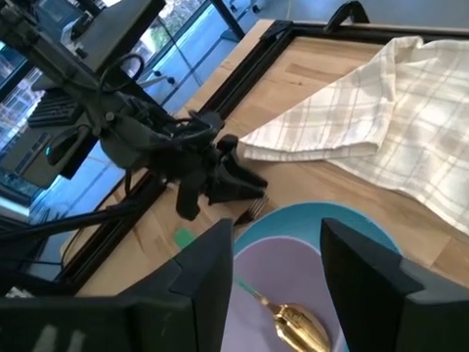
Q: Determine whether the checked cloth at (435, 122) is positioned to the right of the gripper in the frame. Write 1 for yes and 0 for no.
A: 1
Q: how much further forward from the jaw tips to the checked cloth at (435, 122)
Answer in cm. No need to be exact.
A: 30
